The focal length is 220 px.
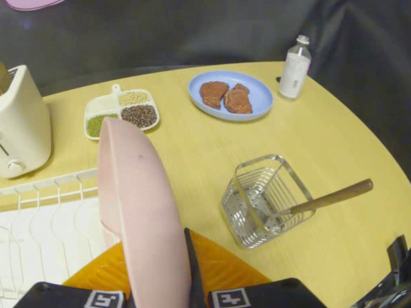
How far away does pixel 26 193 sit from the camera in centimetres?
27.9

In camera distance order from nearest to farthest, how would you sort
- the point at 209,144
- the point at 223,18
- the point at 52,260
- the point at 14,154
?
the point at 52,260 → the point at 14,154 → the point at 209,144 → the point at 223,18

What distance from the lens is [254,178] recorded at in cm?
31.0

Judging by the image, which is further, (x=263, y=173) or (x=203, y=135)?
(x=203, y=135)

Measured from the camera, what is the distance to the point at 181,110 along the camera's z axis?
48.8 cm

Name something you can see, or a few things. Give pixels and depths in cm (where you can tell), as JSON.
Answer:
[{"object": "white bottle", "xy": [294, 67], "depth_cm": 49.5}, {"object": "pink plate", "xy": [139, 202]}]

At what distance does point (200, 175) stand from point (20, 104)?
0.336m

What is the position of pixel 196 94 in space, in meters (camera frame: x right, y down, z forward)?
(-0.020, -0.171, 0.524)

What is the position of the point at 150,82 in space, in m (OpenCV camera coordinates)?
(-0.146, -0.230, 0.560)

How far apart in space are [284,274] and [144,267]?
0.969 feet

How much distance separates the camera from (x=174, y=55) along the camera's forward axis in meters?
0.699

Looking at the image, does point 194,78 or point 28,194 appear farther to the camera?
point 194,78

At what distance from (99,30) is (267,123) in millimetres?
583

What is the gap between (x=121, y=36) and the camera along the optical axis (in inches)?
22.09

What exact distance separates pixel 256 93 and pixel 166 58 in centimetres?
36.9

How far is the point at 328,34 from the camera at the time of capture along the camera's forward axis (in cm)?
78.5

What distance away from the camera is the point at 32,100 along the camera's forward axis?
12.13 inches

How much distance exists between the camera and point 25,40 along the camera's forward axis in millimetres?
397
